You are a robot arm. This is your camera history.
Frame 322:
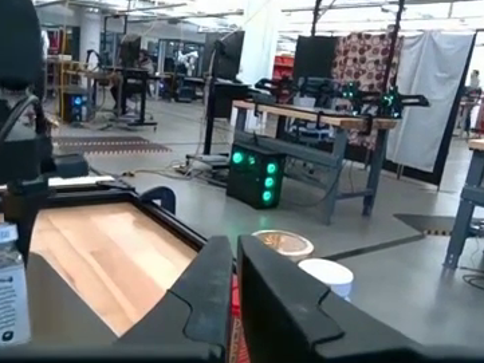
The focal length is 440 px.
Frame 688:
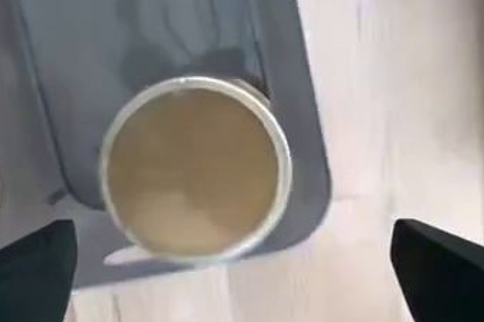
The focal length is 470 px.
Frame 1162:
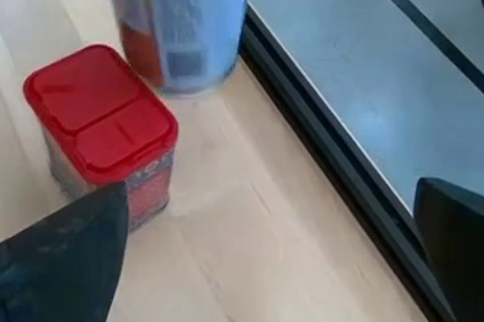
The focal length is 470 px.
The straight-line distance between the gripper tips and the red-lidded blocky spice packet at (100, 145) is 10.8 centimeters.
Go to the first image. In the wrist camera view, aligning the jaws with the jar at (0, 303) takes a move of 15.4 centimeters to the left and 14.7 centimeters down.
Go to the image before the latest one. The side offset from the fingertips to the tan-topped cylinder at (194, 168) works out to 1.0 centimeters to the left.
